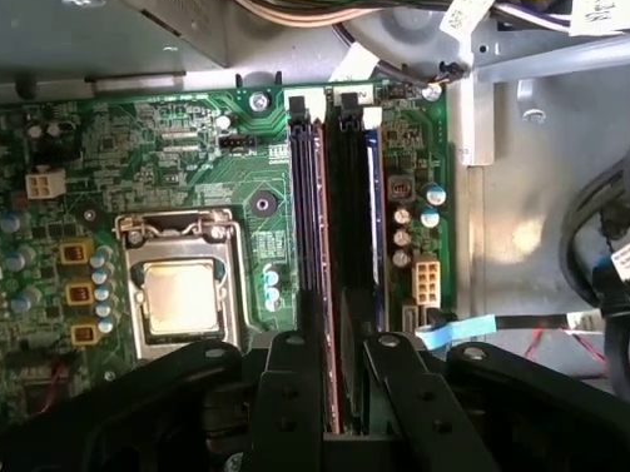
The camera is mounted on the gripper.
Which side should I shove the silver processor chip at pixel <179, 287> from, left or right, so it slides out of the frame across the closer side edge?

right

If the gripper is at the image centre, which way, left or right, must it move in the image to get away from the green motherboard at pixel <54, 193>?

right

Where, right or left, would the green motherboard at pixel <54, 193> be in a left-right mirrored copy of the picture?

right

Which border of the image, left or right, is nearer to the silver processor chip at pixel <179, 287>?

left

